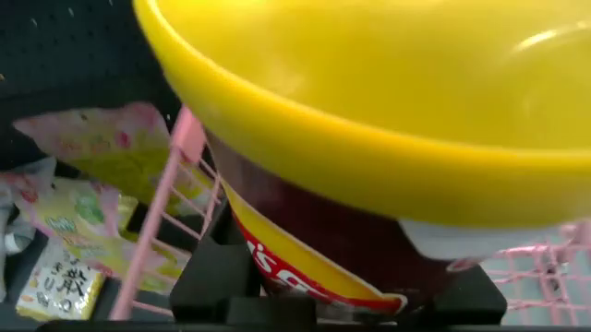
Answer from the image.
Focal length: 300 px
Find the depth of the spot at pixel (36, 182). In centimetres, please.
Along the camera's viewing axis, the spot at pixel (36, 182) is 30.0 cm out.

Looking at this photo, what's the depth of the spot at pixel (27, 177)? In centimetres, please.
The spot at pixel (27, 177) lies at roughly 30.1 cm from the camera.

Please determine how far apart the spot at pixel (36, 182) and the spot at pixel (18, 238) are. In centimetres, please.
The Euclidean distance from the spot at pixel (36, 182) to the spot at pixel (18, 238) measures 29.1 cm.

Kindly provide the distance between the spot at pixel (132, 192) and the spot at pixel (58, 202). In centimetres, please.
The distance from the spot at pixel (132, 192) to the spot at pixel (58, 202) is 9.1 cm.

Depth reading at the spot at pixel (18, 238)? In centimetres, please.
The distance from the camera to the spot at pixel (18, 238) is 49.3 cm.

